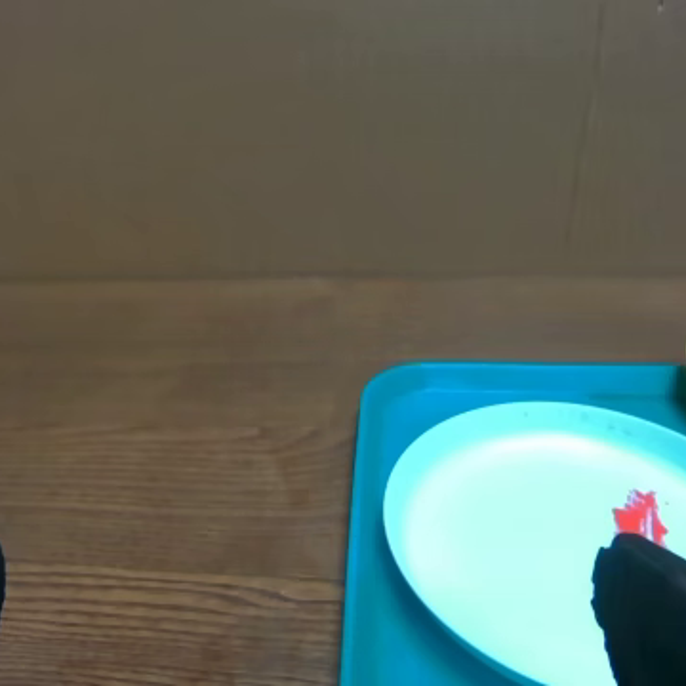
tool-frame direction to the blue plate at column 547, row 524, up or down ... down
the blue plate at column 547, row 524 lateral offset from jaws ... right: 12.6 cm
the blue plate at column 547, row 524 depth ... 31.4 cm
